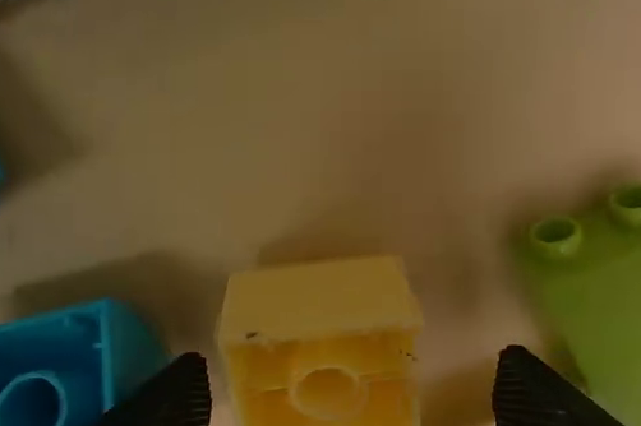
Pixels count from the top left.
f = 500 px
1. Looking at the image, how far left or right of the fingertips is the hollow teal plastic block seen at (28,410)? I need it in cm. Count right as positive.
-5.4
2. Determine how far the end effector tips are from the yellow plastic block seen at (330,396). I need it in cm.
0.8
